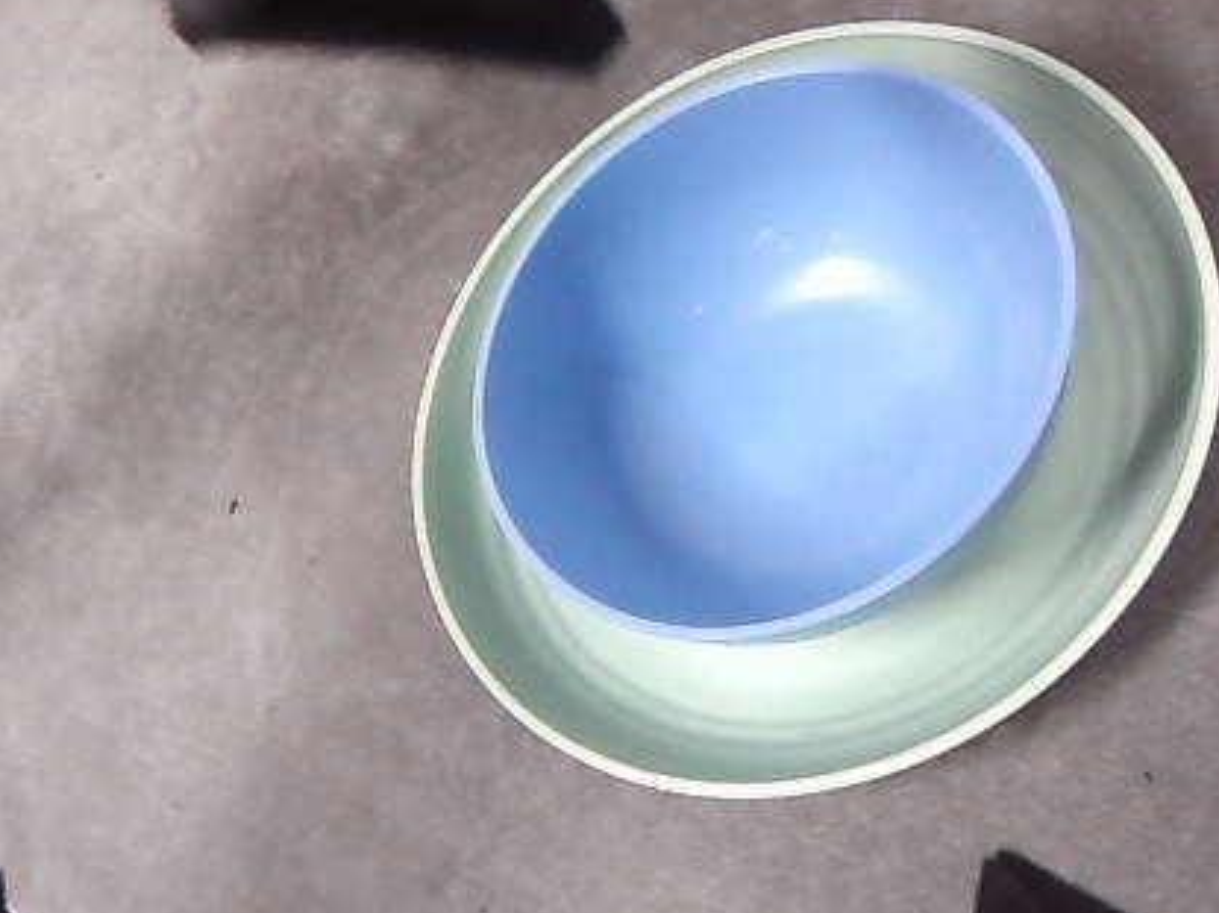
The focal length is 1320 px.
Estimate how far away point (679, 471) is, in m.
0.35
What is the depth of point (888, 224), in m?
0.33
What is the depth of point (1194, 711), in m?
0.28
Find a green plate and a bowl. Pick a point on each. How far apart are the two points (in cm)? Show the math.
Green plate: pixel (835, 708), depth ≈ 31.2 cm
Bowl: pixel (776, 347), depth ≈ 34.8 cm
Difference across the image ≈ 9.2 cm
Depth difference = 34.8 - 31.2 = 3.6 cm
Straight-line distance = √(difference across the image² + depth difference²) = √(9.2² + 3.6²) = 9.9 cm
